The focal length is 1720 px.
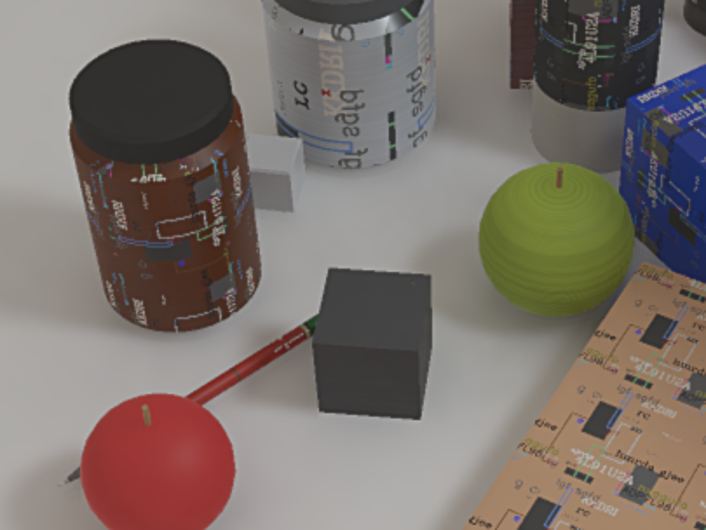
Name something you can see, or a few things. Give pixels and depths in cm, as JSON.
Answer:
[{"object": "block", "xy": [373, 344], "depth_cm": 71.1}]

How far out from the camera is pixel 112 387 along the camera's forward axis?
2.495 ft

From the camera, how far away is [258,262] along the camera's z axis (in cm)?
78.8

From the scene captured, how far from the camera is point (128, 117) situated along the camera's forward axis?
27.87 inches

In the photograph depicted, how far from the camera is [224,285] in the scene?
30.08 inches

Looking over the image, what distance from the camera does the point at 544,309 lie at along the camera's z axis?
75.2 centimetres

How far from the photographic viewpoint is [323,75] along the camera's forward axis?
80.9 cm

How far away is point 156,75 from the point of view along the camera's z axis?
72.6 cm

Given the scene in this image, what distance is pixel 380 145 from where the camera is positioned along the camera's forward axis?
839 millimetres
